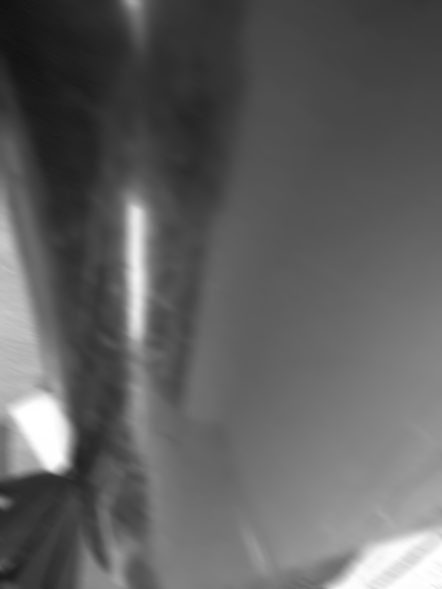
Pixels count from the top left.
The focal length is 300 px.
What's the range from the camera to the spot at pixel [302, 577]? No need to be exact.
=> about 41 centimeters
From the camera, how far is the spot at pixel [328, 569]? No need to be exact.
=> about 42 centimeters
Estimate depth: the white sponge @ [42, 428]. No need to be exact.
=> about 27 centimeters
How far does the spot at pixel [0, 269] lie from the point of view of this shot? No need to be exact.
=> about 21 centimeters
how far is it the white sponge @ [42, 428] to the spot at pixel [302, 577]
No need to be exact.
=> about 45 centimeters
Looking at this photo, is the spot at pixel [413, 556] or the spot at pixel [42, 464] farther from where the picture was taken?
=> the spot at pixel [413, 556]
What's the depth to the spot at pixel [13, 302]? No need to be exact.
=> about 22 centimeters
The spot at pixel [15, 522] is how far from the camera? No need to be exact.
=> about 7 centimeters
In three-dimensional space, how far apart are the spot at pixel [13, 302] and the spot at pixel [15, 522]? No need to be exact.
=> about 18 centimeters
